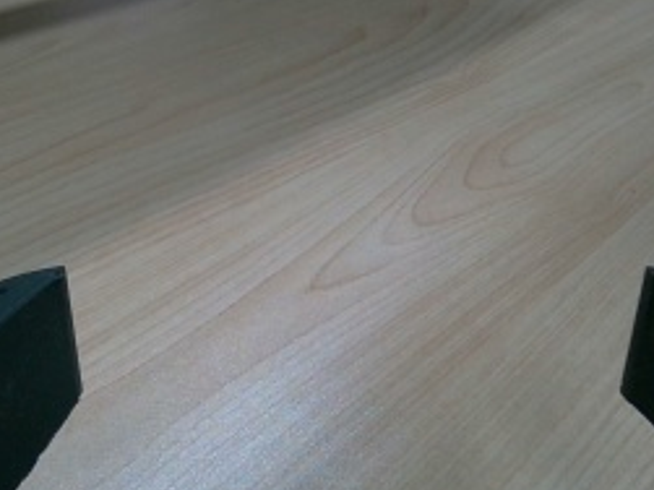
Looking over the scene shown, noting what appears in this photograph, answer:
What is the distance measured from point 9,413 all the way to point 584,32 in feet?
1.605

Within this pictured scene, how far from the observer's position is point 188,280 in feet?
0.775

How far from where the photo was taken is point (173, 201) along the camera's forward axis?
27.7cm

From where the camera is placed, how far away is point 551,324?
226mm

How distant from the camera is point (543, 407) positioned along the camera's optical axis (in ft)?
0.649

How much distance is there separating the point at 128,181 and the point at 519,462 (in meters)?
0.221

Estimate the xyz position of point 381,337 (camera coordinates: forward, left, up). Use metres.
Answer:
(0.218, -0.021, -0.036)

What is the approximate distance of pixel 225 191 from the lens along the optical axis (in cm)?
28.4

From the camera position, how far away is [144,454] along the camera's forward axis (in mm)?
177

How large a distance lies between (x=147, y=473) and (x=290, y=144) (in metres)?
0.197

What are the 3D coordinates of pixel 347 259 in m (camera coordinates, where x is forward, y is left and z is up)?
(0.250, -0.009, -0.006)

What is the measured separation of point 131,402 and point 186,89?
0.234 m

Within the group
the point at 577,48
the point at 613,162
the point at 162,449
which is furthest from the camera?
the point at 577,48

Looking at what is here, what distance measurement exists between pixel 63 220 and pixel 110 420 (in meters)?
0.118

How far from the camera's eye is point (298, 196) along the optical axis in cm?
28.2

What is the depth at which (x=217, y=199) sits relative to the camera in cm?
27.9

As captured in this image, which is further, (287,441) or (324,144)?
(324,144)

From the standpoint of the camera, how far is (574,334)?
0.732 ft

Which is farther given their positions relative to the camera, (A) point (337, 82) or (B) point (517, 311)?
(A) point (337, 82)

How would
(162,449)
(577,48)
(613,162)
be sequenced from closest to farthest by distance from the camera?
(162,449) < (613,162) < (577,48)

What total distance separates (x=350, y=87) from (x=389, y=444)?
251 millimetres

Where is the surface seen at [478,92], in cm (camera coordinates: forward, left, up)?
(37.1, -9.7, 9.8)
